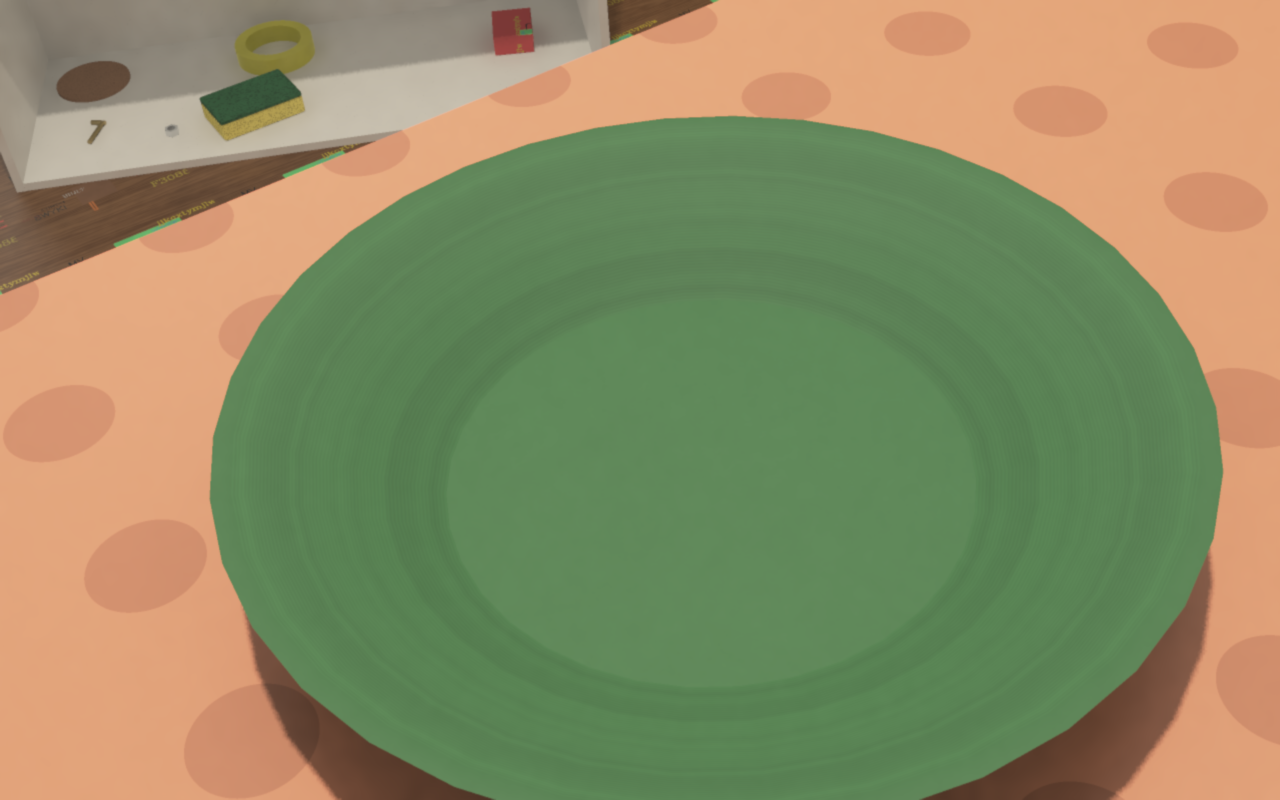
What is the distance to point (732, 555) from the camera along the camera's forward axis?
0.766 feet

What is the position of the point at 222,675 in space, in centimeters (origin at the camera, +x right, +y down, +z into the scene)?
(-6.2, 4.1, 22.7)

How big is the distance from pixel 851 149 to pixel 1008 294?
0.140ft

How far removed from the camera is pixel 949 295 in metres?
0.27

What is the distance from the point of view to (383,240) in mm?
269

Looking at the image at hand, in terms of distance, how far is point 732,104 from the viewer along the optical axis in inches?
12.99

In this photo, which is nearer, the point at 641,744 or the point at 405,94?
the point at 641,744

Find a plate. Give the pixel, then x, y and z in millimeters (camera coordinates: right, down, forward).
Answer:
[716, 468], at (12, 11, 247)

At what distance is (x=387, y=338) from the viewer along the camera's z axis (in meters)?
0.26

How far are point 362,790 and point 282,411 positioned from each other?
6.3 cm

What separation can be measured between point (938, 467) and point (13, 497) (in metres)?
0.15

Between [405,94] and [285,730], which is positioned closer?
[285,730]

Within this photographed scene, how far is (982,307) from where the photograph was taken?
0.26m

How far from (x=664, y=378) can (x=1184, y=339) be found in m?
0.08

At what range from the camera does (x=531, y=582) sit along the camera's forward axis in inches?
9.13

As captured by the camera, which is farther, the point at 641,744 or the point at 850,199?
the point at 850,199

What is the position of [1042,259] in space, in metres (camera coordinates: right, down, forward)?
(0.068, -0.024, 0.259)

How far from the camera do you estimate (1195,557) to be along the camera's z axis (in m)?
0.21
